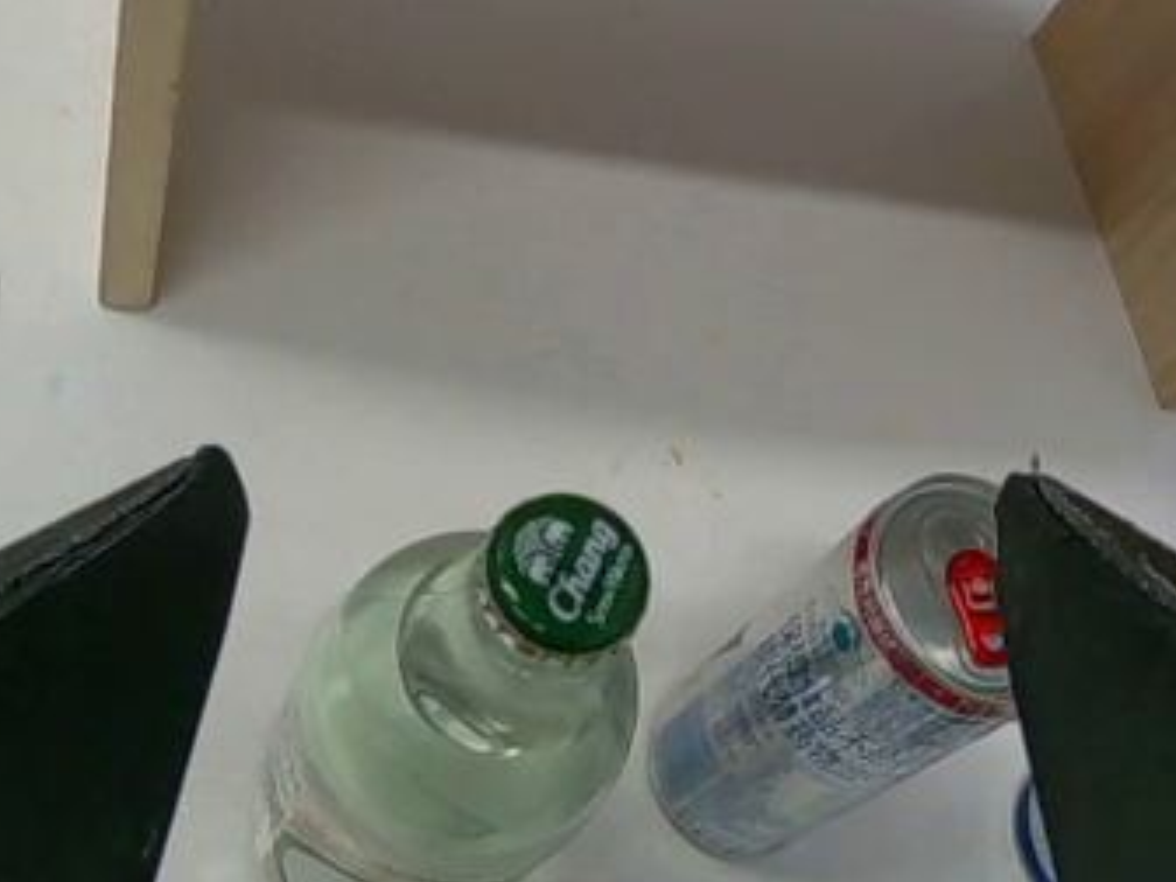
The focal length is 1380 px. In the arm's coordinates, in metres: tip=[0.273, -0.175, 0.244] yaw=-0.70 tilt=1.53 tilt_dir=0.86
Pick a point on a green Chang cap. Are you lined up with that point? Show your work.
Green Chang cap: pixel (568, 568)
Where the gripper would land, going straight down: (348, 840)
Offset right in the image ~ 0.015 m
Offset up in the image ~ 0.024 m
Image right, in the arm's axes = (cos(yaw), sin(yaw)) = (cos(-0.70), sin(-0.70)) = (0.765, -0.644)
Image up, in the arm's axes = (-sin(yaw), cos(yaw)) = (0.644, 0.765)
Move = offset right * image right + offset up * image up = 0.015 * (0.765, -0.644) + 0.024 * (0.644, 0.765) = (0.027, 0.009) m
New position = tip + move = (0.273, -0.175) + (0.027, 0.009) = (0.300, -0.166) m
Length of the move = sqrt(0.027**2 + 0.009**2) = 0.028 m
Lined up (within 0.02 m)? 0.028 >= 0.02, so no
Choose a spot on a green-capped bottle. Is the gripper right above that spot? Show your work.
Green-capped bottle: pixel (467, 701)
Where the gripper would land, going straight down: (348, 840)
Offset right in the image ~ 0.010 m
Offset up in the image ~ 0.013 m
Image right, in the arm's axes = (cos(yaw), sin(yaw)) = (cos(-0.70), sin(-0.70)) = (0.765, -0.644)
Image up, in the arm's axes = (-sin(yaw), cos(yaw)) = (0.644, 0.765)
Move = offset right * image right + offset up * image up = 0.010 * (0.765, -0.644) + 0.013 * (0.644, 0.765) = (0.016, 0.004) m
New position = tip + move = (0.273, -0.175) + (0.016, 0.004) = (0.289, -0.171) m
Length of the move = sqrt(0.016**2 + 0.004**2) = 0.016 m
Lined up (within 0.02 m)? 0.016 < 0.02, so yes
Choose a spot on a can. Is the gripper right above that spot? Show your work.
Can: pixel (869, 677)
Where the gripper would land, going straight down: (348, 840)
Offset right in the image ~ 0.098 m
Offset up in the image ~ 0.039 m
Image right, in the arm's axes = (cos(yaw), sin(yaw)) = (cos(-0.70), sin(-0.70)) = (0.765, -0.644)
Image up, in the arm's axes = (-sin(yaw), cos(yaw)) = (0.644, 0.765)
Move = offset right * image right + offset up * image up = 0.098 * (0.765, -0.644) + 0.039 * (0.644, 0.765) = (0.100, -0.033) m
New position = tip + move = (0.273, -0.175) + (0.100, -0.033) = (0.373, -0.208) m
Length of the move = sqrt(0.100**2 + (-0.033)**2) = 0.105 m
Lined up (within 0.02 m)? 0.105 >= 0.02, so no
